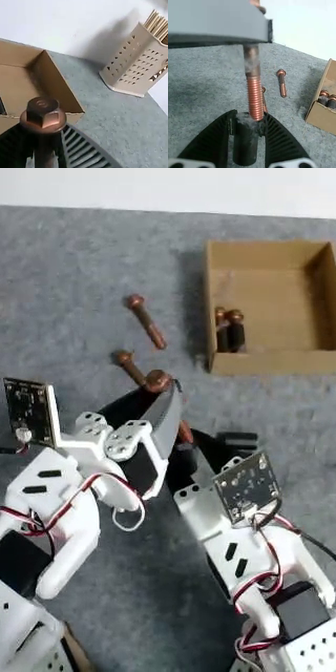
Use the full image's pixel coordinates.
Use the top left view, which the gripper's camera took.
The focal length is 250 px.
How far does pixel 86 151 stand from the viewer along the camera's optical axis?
0.329 ft

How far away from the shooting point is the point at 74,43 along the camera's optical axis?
604 millimetres

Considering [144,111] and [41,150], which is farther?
[144,111]

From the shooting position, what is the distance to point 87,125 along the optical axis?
0.437 metres

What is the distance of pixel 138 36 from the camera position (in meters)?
0.578

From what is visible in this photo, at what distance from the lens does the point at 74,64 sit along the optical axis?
59.4cm

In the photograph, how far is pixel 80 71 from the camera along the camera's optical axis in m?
0.582

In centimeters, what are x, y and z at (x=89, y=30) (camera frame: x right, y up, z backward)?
(1.2, 12.8, -59.7)

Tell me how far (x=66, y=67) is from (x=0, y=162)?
467 mm

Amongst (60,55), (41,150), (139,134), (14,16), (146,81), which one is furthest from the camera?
(146,81)

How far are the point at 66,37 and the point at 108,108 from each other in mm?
193

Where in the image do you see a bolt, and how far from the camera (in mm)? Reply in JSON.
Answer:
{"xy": [42, 119], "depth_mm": 108}

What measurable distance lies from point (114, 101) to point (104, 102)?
0.141ft

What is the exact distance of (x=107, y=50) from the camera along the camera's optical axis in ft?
2.234

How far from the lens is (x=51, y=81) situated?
0.427m

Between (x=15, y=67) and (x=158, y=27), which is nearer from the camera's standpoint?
(x=15, y=67)

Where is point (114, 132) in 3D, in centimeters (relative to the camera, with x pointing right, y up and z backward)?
(5.7, -9.1, -47.2)

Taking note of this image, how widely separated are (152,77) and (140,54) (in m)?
0.098
